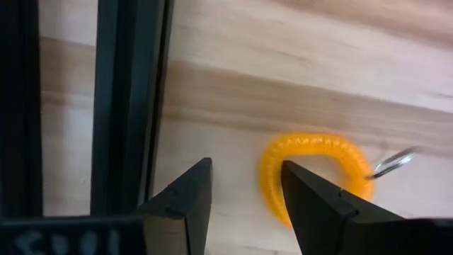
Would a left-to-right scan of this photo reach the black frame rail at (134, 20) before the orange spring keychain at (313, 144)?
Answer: yes
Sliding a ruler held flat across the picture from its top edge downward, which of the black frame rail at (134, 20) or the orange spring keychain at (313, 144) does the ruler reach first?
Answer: the black frame rail
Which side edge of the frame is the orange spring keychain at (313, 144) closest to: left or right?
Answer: right
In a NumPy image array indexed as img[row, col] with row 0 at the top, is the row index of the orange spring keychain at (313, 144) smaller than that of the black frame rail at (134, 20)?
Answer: no
